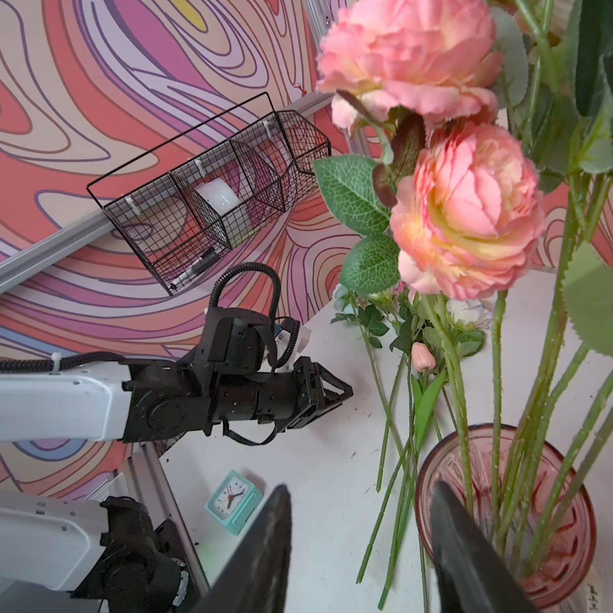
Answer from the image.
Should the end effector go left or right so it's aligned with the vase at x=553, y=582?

Right.

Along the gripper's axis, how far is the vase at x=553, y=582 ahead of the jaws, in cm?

About 3.6 cm.

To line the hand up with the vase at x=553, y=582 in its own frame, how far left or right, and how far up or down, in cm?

10.6 cm right, then 11.4 cm down.

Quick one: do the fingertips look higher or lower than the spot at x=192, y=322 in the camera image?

Lower.

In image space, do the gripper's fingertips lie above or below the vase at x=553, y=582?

Above.

